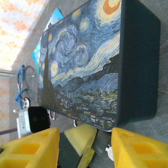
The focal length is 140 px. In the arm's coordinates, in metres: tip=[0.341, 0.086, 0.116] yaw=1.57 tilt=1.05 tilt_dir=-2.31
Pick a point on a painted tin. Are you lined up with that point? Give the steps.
Painted tin: at (87, 59)
Spot straight below the gripper: (155, 122)
Offset right in the picture: about -0.027 m
Offset up in the picture: about 0.066 m
Picture right, in the arm's axes = (cos(yaw), sin(yaw)) = (cos(1.57), sin(1.57)) = (0.001, 1.000)
Picture up, in the arm's axes = (-sin(yaw), cos(yaw)) = (-1.000, 0.001)
Move = offset right * picture right + offset up * picture up = -0.027 * (0.001, 1.000) + 0.066 * (-1.000, 0.001) = (-0.066, -0.027) m
New position = tip + move = (0.341, 0.086) + (-0.066, -0.027) = (0.275, 0.059) m
Length of the move = sqrt((-0.066)^2 + (-0.027)^2) = 0.071 m
Lined up (within 0.02 m)? 0.071 >= 0.02, so no
